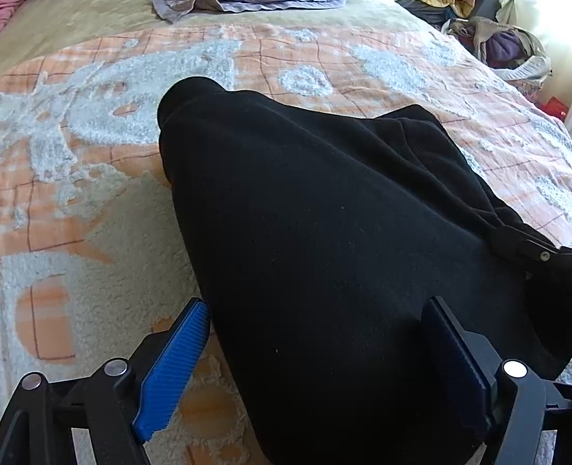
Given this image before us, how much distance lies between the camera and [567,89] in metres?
1.010

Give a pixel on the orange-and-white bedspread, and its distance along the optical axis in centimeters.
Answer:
(52,181), 21.1 centimeters

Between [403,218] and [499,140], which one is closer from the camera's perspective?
[403,218]

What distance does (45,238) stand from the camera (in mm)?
182

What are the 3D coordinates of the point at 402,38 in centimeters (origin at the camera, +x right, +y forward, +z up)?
(20.1, 47.3, 34.6)

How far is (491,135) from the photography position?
1.011 ft

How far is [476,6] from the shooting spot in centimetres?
117.4

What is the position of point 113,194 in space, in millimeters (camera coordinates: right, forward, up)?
(-126, 209, 26)

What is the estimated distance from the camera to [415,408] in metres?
0.093

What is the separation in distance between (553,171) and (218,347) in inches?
15.70

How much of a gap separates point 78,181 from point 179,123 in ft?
0.370

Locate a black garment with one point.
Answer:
(330, 254)

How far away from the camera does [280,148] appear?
0.161 metres

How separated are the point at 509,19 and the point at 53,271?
2.009 metres

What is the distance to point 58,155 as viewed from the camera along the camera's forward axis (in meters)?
0.228

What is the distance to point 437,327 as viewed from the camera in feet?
0.316

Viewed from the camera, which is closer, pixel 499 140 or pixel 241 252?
pixel 241 252

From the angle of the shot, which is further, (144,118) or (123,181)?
(144,118)

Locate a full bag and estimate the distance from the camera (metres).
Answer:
(508, 44), 0.992 metres
